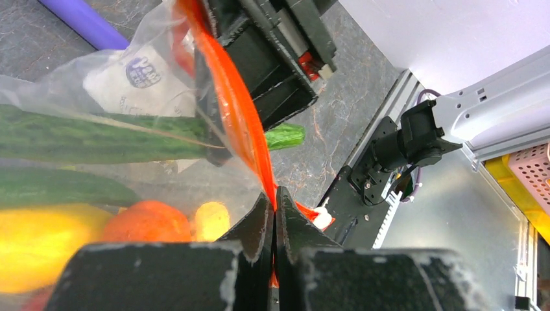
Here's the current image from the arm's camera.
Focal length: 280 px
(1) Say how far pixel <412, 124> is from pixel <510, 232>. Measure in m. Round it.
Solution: 0.52
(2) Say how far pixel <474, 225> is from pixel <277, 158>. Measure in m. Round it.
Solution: 0.51
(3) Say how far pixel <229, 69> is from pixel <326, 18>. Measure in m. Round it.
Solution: 0.55
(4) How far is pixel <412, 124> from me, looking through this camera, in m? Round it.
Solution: 0.43
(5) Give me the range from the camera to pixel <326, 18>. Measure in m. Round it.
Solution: 0.60
